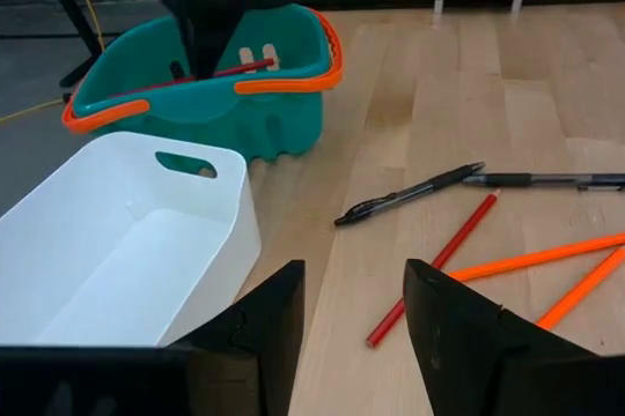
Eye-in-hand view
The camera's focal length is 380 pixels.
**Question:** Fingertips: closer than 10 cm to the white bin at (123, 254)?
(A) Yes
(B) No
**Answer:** B

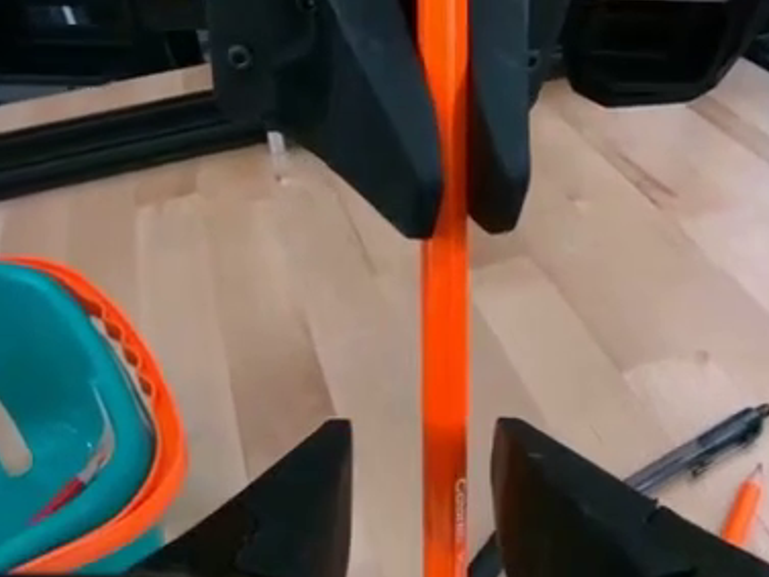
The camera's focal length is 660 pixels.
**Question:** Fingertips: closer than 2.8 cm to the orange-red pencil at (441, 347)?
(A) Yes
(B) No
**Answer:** A

